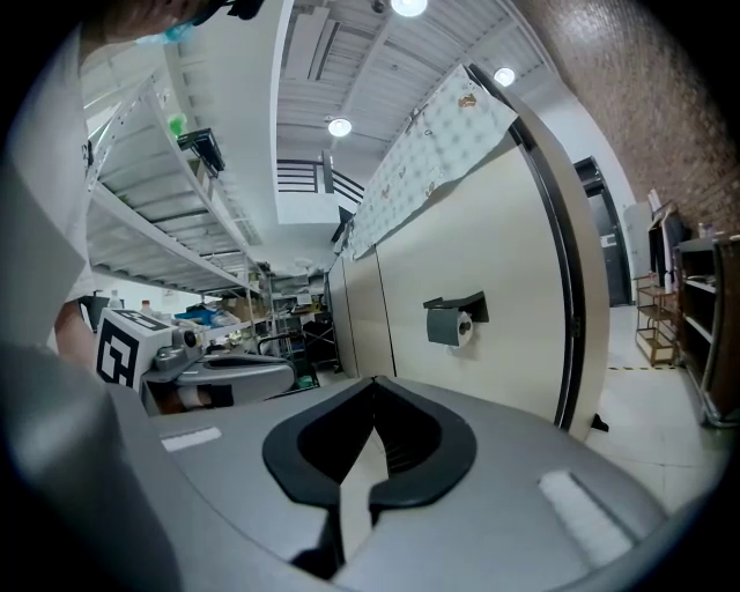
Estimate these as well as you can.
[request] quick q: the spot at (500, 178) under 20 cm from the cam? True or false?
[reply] False.
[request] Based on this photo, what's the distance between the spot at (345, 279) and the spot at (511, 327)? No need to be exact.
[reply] 168 cm.
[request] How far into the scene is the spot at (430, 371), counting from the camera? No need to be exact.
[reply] 73 cm.
